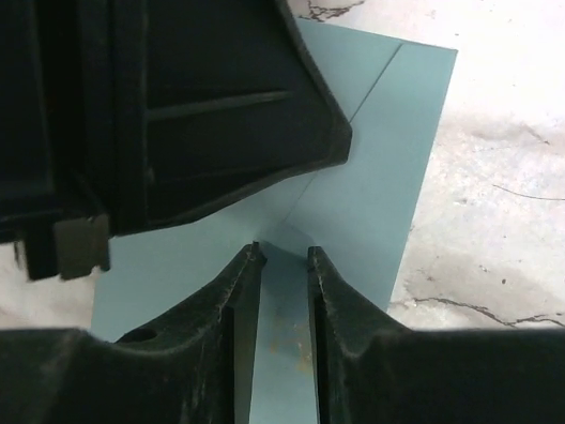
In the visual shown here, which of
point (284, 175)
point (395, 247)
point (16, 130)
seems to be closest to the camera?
point (16, 130)

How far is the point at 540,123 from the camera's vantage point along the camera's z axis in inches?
5.29

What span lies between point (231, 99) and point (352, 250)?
78 mm

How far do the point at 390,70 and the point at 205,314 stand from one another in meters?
0.10

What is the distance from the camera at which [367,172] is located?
0.475 feet

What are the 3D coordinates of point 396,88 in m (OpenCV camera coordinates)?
(0.038, -0.041, 0.138)

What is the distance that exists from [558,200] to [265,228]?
0.10 metres

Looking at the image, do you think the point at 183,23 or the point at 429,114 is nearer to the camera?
the point at 183,23

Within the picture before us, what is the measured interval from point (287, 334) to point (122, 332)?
2.61 inches

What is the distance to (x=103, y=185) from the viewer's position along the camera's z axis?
73 mm

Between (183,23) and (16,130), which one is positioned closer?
(16,130)

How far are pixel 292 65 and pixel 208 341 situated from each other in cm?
6.9

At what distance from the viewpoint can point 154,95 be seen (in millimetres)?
81

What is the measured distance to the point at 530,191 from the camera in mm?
139

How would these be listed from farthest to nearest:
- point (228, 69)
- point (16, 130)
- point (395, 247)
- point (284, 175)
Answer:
point (395, 247)
point (284, 175)
point (228, 69)
point (16, 130)

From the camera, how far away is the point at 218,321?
0.284ft

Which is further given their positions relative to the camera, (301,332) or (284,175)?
(301,332)

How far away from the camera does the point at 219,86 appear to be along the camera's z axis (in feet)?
0.31

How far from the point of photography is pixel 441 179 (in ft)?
0.47

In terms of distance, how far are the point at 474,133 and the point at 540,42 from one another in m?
0.04

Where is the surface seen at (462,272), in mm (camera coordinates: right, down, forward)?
(65, 22, 148)

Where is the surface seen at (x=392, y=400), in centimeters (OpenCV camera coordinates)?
(0.9, 1.6, 3.5)

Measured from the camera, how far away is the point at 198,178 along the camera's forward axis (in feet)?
0.33
